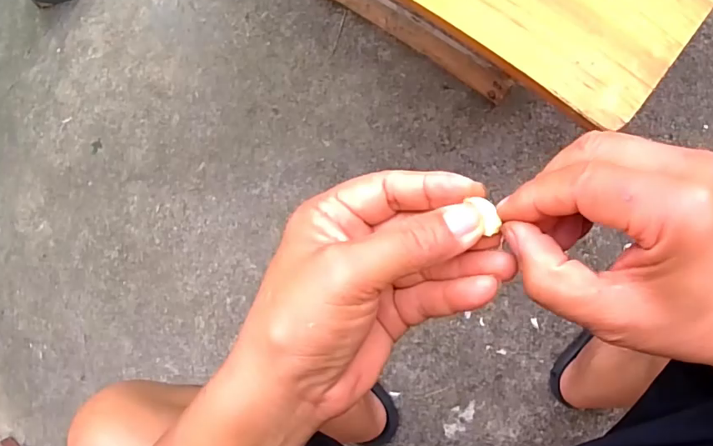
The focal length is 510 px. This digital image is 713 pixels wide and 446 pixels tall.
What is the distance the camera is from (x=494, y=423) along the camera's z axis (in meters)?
0.73

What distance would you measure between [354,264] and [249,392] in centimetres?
7.7

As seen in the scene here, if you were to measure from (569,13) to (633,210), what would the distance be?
5.78 inches

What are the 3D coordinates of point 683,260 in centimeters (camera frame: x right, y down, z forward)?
(12.0, 1.2, 16.2)

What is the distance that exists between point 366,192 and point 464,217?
0.05m

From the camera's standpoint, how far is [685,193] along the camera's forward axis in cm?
15.9

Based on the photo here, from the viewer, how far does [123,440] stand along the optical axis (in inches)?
12.66

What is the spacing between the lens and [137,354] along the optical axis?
0.85 meters

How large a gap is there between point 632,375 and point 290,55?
72.9cm

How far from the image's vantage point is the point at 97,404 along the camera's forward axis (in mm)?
342

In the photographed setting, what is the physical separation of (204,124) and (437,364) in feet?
1.85

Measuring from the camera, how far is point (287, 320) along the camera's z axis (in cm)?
21.2

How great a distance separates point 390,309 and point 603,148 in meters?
0.13

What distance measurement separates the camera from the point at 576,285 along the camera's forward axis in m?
0.20

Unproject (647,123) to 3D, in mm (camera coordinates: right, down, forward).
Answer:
(462, -177, 730)

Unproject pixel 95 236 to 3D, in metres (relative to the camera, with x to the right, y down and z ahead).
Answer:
(-0.507, 0.009, 0.891)

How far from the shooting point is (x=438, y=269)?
25.6cm

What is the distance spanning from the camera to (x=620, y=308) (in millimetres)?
189
